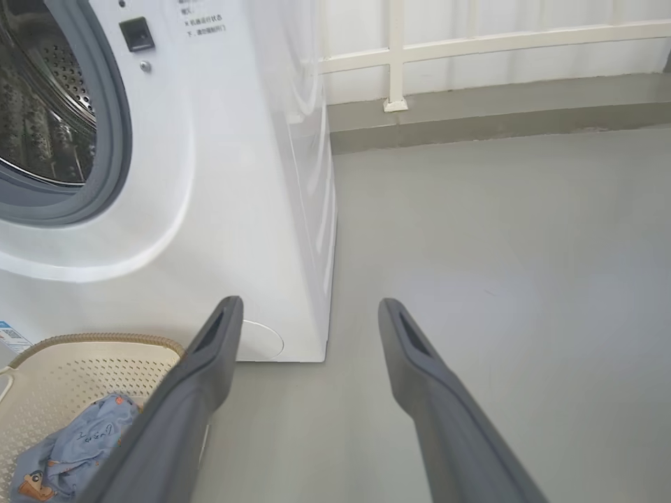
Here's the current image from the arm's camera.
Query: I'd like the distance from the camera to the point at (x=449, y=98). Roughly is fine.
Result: 105 cm
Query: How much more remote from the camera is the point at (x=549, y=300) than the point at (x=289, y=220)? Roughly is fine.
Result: 25 cm
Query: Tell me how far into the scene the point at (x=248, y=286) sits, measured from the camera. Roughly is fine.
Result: 40 cm
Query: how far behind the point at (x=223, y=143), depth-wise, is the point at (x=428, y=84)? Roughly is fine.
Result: 80 cm
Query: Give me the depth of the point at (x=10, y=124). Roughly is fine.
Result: 42 cm
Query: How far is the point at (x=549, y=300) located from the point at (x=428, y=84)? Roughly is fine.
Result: 77 cm
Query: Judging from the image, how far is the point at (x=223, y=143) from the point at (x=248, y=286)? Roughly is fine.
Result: 18 cm
